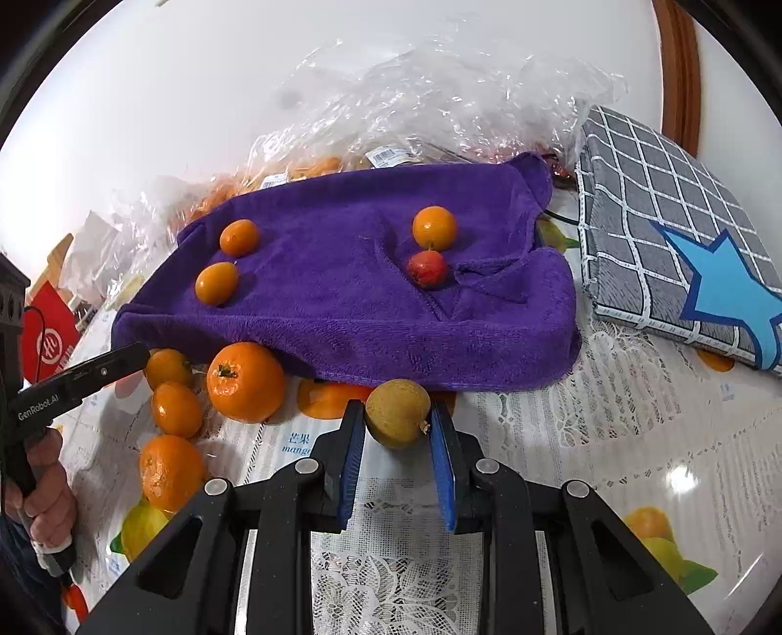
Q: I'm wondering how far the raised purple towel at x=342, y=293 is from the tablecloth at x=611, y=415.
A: about 17 cm
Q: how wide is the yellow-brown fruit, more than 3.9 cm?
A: no
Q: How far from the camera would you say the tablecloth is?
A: about 11 cm
